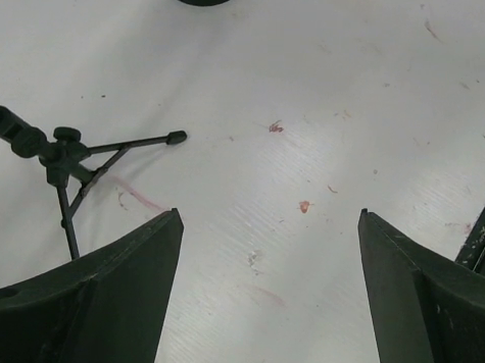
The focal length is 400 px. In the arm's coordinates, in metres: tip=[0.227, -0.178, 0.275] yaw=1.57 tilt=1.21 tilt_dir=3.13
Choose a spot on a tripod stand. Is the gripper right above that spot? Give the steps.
Tripod stand: pixel (60, 156)
Going straight down, the gripper lands at: (268, 278)
Error right in the image ≈ -0.174 m
Error up in the image ≈ 0.090 m
Image right, in the arm's axes = (cos(yaw), sin(yaw)) = (cos(1.57), sin(1.57)) = (0.001, 1.000)
Image up, in the arm's axes = (-sin(yaw), cos(yaw)) = (-1.000, 0.001)
Move = error right · image right + error up · image up = -0.174 · (0.001, 1.000) + 0.090 · (-1.000, 0.001) = (-0.090, -0.174) m
Target = tip + move = (0.227, -0.178) + (-0.090, -0.174) = (0.137, -0.352) m
Distance to move = √((-0.090)² + (-0.174)²) = 0.196 m
Lined up (within 0.02 m)? 0.196 ≥ 0.02, so no
